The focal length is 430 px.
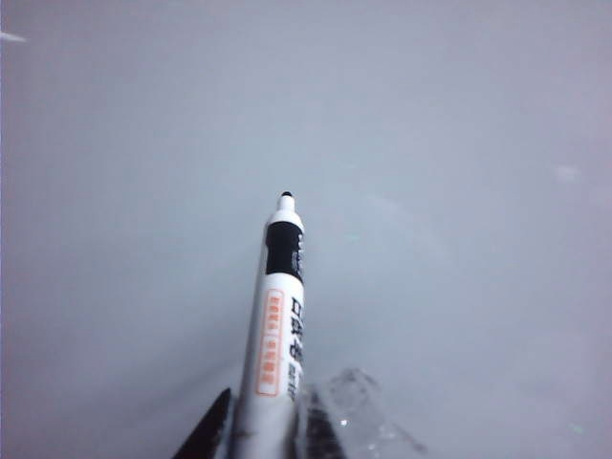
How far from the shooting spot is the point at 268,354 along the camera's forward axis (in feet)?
0.31
